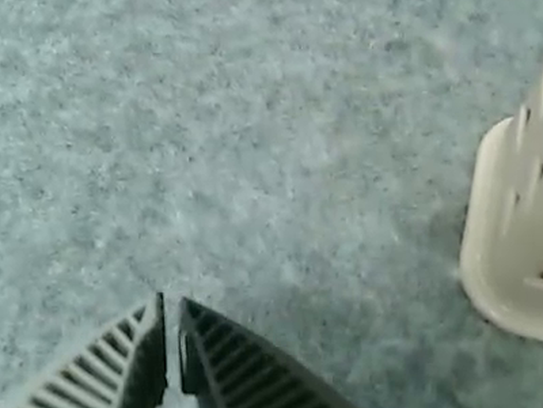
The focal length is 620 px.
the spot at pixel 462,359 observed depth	7 inches
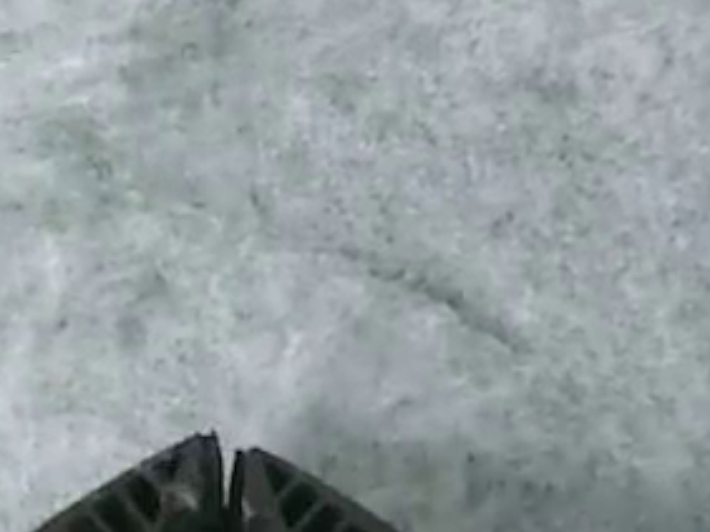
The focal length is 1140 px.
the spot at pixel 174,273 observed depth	6 inches
